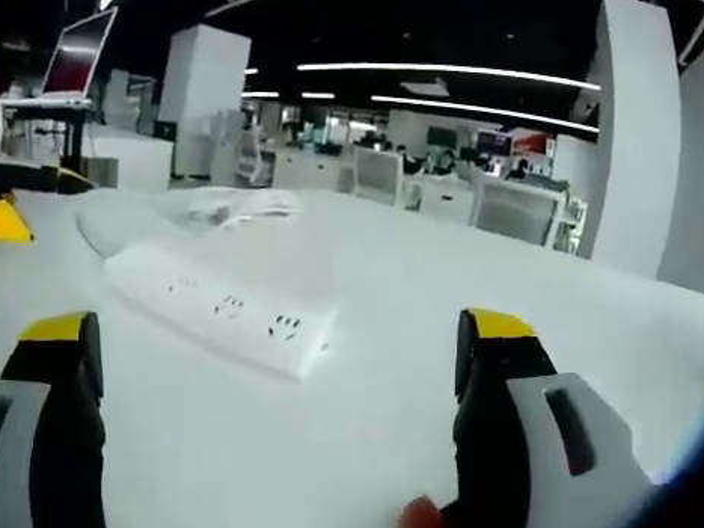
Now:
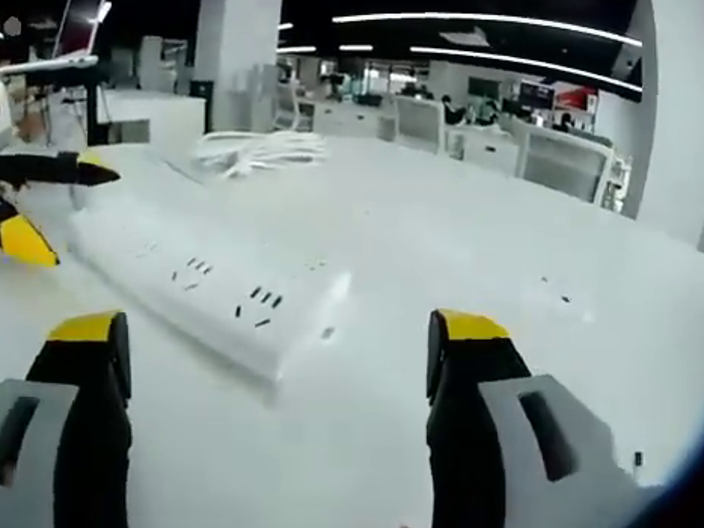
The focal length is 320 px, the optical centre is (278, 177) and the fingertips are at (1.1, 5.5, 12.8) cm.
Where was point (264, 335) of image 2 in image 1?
[263, 354]
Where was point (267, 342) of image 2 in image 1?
[267, 360]
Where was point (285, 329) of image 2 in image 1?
[281, 352]
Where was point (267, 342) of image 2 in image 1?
[267, 360]
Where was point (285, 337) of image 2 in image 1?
[282, 358]
